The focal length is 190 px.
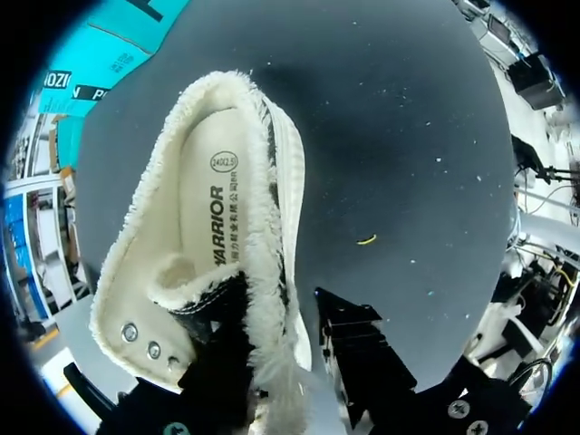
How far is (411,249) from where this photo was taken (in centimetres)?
11.1

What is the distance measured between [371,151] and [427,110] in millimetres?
59

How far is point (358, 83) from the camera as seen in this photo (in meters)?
0.098

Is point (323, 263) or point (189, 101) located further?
point (323, 263)

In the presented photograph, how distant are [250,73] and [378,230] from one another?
0.467 feet

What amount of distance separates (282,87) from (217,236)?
104mm

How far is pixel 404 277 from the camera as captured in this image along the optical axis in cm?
11.5

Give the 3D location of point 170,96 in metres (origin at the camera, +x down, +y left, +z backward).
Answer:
(-0.115, 0.114, -0.118)

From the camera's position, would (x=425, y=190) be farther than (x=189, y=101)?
Yes

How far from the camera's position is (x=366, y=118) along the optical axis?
0.102 meters

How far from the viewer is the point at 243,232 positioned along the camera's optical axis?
9.9cm

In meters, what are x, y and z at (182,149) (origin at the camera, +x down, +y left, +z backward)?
(-0.040, 0.061, -0.086)

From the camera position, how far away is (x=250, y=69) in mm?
106

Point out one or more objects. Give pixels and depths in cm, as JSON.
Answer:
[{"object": "shoe", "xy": [218, 208], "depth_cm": 9.7}]

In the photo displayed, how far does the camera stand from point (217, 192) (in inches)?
3.74

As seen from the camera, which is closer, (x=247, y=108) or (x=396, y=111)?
(x=247, y=108)

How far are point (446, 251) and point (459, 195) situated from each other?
0.137 ft

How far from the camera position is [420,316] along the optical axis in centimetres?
11.8
